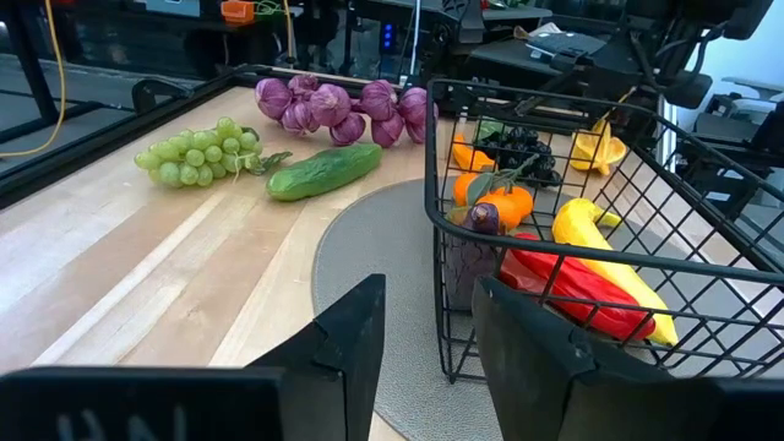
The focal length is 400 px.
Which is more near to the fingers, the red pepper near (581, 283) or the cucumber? red pepper
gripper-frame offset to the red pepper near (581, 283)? 4.8 inches to the right, then 3.2 inches down, then 6.1 inches forward
